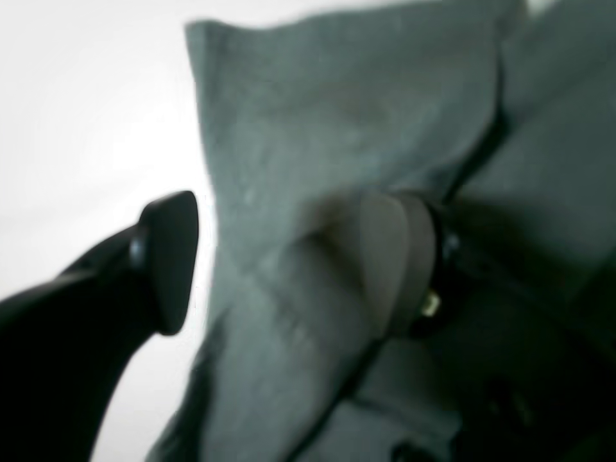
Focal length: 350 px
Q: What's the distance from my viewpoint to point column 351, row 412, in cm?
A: That's 18.2 cm.
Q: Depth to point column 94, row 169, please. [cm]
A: Close to 25.2 cm.
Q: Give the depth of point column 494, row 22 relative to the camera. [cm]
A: Looks like 14.4 cm.
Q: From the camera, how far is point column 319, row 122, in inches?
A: 7.0 in from the camera.
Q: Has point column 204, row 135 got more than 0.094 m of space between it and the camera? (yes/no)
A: yes
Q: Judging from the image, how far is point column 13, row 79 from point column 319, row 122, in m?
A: About 0.289 m, straight-line.
